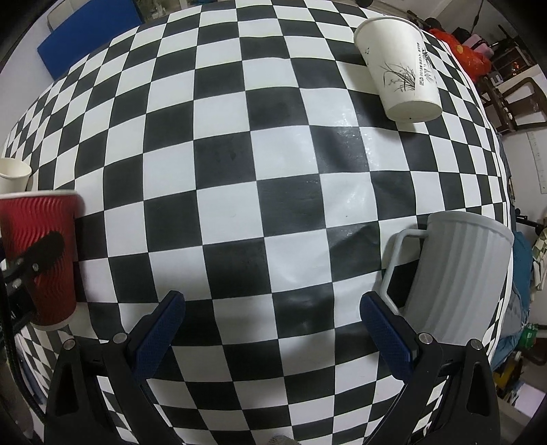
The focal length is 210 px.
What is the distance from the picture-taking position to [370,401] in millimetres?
139

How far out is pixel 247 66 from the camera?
0.421ft

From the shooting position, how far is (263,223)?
0.428ft

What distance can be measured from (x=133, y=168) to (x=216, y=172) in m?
0.065

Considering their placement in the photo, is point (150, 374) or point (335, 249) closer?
point (150, 374)

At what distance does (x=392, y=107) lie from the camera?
121 millimetres

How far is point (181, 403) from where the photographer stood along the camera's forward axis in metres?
0.127

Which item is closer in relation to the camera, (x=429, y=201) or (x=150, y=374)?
(x=150, y=374)

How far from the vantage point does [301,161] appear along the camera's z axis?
132mm

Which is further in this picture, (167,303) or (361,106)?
(361,106)

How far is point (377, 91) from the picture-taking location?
5.32 inches

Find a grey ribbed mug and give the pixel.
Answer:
[458, 274]

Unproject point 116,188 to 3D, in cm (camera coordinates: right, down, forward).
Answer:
(-11.6, -3.3, 12.2)

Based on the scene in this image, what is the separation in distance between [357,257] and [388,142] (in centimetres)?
9.3

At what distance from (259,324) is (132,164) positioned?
0.145 metres

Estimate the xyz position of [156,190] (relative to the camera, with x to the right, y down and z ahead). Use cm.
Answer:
(-7.8, -2.8, 12.5)

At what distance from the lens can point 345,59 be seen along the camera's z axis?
0.134 m

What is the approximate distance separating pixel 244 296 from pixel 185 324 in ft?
0.158
